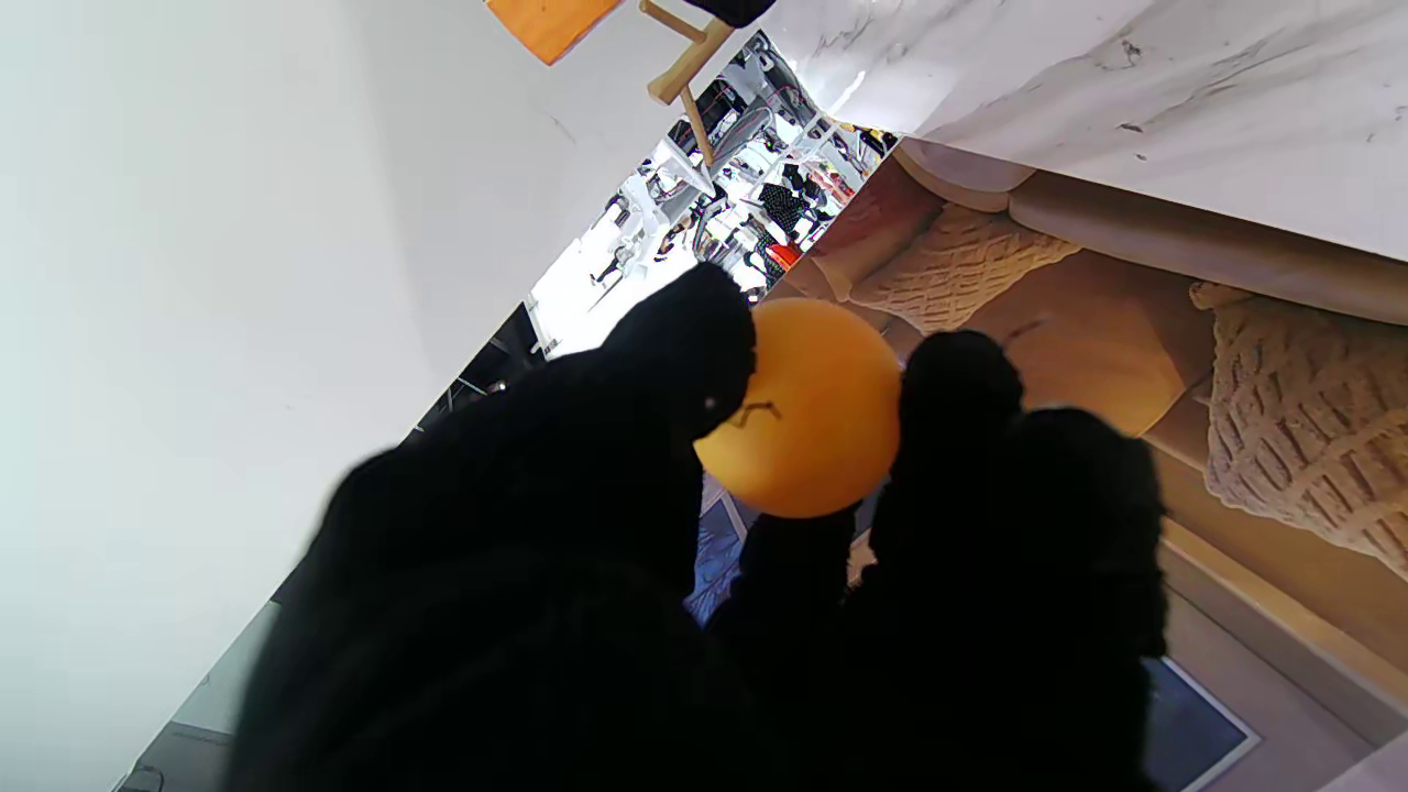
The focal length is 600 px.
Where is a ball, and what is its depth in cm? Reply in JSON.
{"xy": [799, 454], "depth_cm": 11.0}
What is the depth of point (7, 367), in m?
0.763
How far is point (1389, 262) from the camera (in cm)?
39.4
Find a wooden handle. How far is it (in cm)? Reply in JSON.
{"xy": [672, 80], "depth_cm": 50.3}
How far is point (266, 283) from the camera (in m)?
0.876
